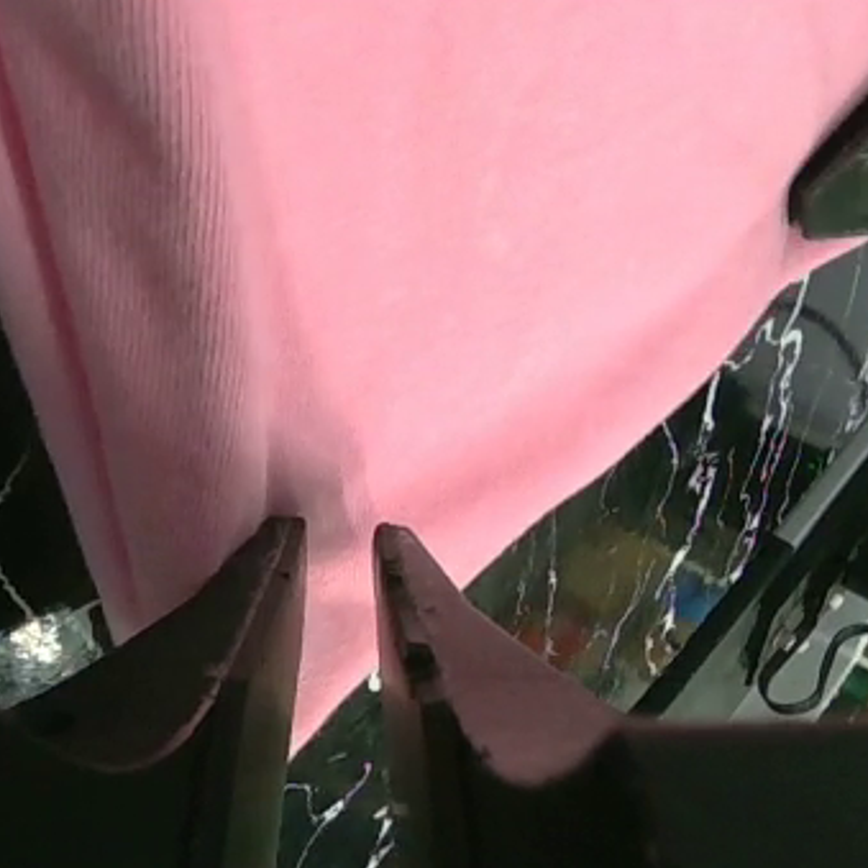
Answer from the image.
* **forward distance from the jaw tips along the approach axis to the pink cloth at 375,129 (mm):** 31
* **left/right shift for the pink cloth at 375,129 (mm):** right 6
